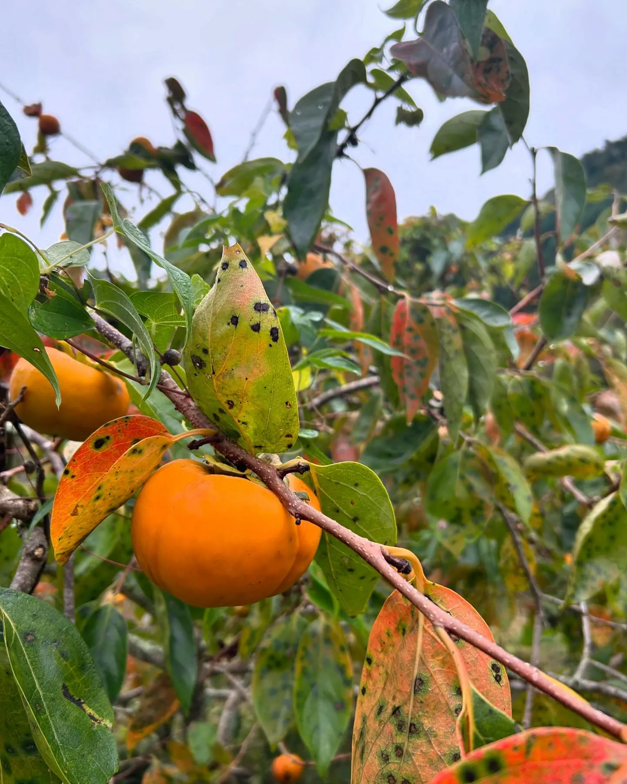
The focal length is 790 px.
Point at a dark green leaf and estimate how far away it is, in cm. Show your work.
Position in the image: (143, 245)
Endpoints: (101, 186), (192, 314)
Size in the image = √((192 - 101)² + (314 - 186)²) = 157 px
Physical size ≈ 6.1 cm
Distance from the camera = focal length · physical size / size in the image = 790 · 6.1 / 157 = 30.7 cm
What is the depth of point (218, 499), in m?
0.313
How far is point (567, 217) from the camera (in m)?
0.712
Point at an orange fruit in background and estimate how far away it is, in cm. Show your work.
Position in the image: (219, 536)
Endpoints: (133, 514), (311, 560)
Size in the image = √((311 - 133)² + (560 - 514)²) = 184 px
Physical size ≈ 7.4 cm
Distance from the camera = focal length · physical size / size in the image = 790 · 7.4 / 184 = 31.8 cm
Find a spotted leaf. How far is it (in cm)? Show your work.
Position in the image: (242, 360)
Endpoints: (225, 248), (261, 450)
Size in the image = √((261 - 225)² + (450 - 248)²) = 205 px
Physical size ≈ 8.1 cm
Distance from the camera = focal length · physical size / size in the image = 790 · 8.1 / 205 = 31.2 cm
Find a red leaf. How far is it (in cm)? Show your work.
Position in the image: (416, 349)
Endpoints: (408, 423), (413, 300)
Size in the image = √((413 - 408)² + (423 - 300)²) = 123 px
Physical size ≈ 10.3 cm
Distance from the camera = focal length · physical size / size in the image = 790 · 10.3 / 123 = 66.2 cm
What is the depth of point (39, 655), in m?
0.322
